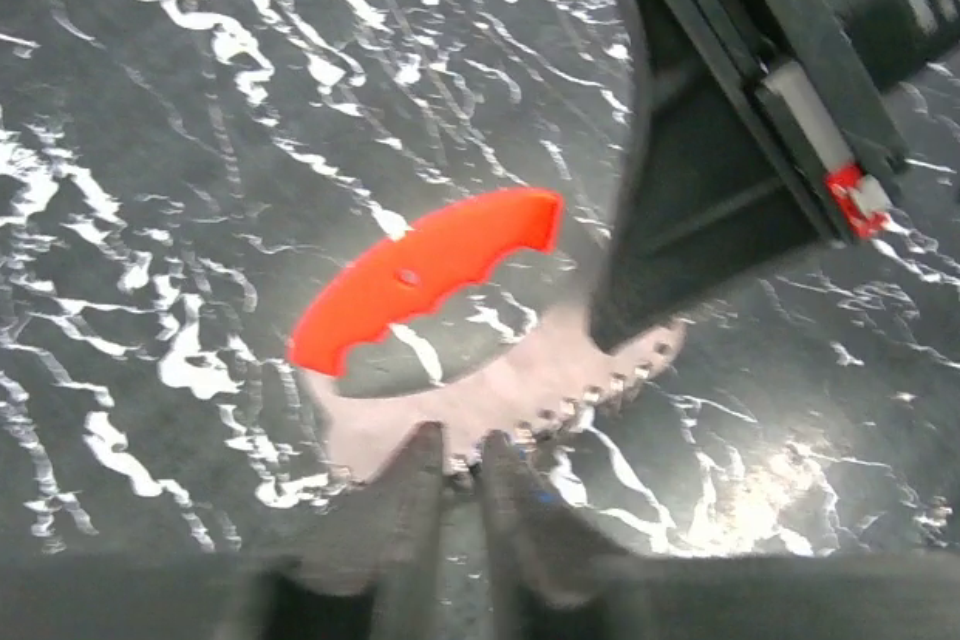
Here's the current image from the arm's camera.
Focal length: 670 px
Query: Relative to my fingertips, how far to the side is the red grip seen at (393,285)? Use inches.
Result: left 1.0 inches
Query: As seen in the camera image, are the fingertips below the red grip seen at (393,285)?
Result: yes
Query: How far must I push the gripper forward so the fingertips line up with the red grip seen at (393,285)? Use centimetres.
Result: 9.0 centimetres
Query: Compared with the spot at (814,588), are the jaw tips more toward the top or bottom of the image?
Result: top
